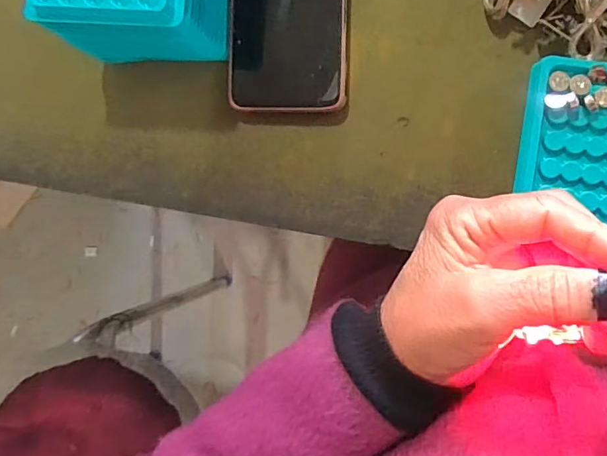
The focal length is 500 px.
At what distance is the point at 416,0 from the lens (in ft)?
0.990

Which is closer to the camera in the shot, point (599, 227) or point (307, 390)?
point (599, 227)

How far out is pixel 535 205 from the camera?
21.3 cm

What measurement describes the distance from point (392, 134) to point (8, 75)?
31.9 centimetres

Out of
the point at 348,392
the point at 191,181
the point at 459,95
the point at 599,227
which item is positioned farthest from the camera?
the point at 191,181

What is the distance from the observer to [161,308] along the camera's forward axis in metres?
0.864

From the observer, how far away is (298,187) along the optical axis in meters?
0.336

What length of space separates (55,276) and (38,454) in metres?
0.587

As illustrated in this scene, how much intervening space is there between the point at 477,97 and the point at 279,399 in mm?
205

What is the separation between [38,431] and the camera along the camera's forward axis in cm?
69.1

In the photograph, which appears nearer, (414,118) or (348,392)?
(348,392)

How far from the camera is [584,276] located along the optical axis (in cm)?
19.6

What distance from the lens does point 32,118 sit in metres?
0.398

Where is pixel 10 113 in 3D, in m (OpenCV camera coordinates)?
(-0.213, -0.089, 0.406)

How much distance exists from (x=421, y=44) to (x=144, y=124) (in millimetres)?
197

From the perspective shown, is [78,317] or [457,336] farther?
[78,317]

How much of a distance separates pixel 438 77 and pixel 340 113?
0.067 meters

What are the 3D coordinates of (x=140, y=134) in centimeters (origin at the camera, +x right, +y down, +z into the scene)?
(-10.9, -6.8, 36.4)

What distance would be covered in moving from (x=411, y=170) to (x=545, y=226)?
0.116m

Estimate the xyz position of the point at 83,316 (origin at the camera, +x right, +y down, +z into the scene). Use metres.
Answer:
(-0.463, 0.178, 1.230)

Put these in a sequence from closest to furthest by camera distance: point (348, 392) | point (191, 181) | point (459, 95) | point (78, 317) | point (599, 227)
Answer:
point (599, 227)
point (348, 392)
point (459, 95)
point (191, 181)
point (78, 317)

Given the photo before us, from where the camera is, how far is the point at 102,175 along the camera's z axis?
0.373 meters

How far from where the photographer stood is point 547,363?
277mm
